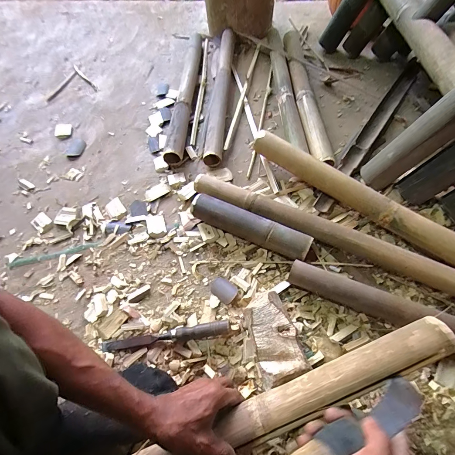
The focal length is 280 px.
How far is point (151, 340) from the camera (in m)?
0.507
